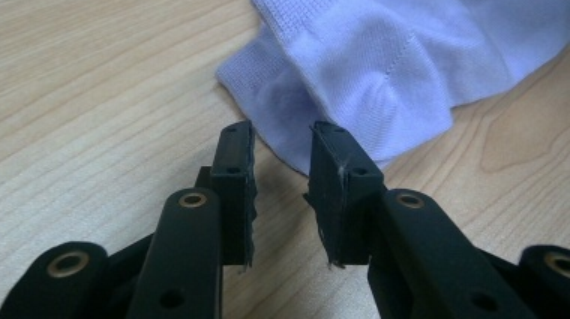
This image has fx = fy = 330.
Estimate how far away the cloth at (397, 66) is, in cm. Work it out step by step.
Real size: about 14.3 cm
Edges: (221, 66), (539, 66)
Apparent size = 539 - 221 = 318 px
Depth = focal length * real size / apparent size = 330 * 14.3 / 318 = 14.8 cm
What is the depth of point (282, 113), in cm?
10.5
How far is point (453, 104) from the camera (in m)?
0.13
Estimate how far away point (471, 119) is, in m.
0.14
